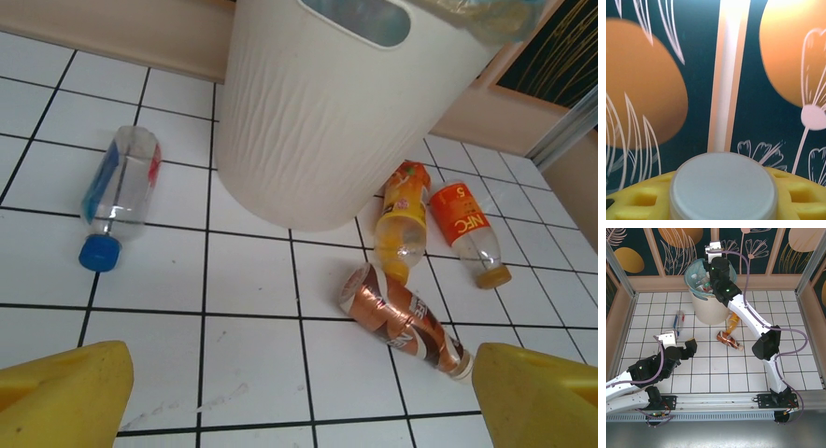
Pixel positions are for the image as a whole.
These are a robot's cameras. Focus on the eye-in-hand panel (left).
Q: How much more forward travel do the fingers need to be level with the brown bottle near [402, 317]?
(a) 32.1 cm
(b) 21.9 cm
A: b
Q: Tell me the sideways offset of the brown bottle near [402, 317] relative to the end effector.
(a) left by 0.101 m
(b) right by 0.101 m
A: b
